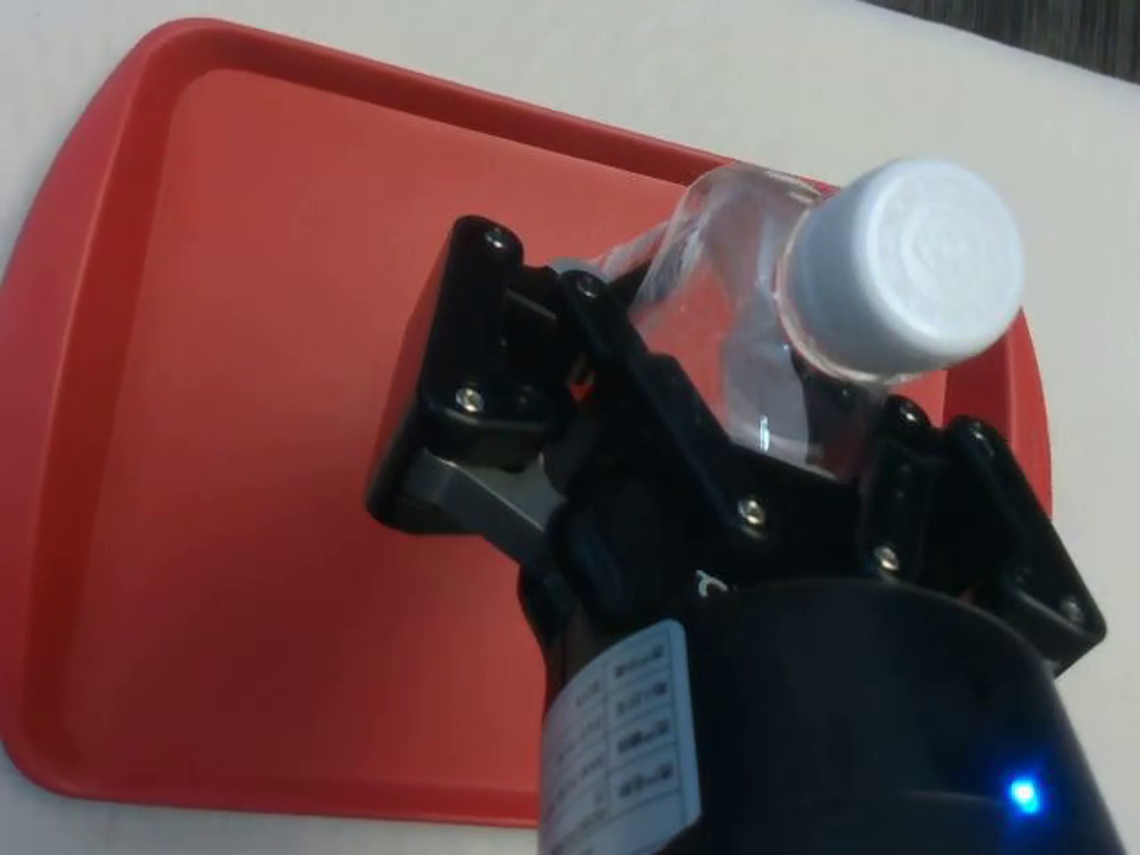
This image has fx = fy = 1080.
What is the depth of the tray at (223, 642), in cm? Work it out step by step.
Actual size ≈ 26.3 cm
Opposite edges: (200, 804), (402, 71)
Apparent size = √((402 - 200)² + (804 - 71)²) = 760 px
Depth = focal length · actual size / apparent size = 1080 · 26.3 / 760 = 37.4 cm
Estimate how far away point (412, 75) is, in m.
0.395
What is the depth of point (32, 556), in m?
0.332
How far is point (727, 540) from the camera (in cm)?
13.8
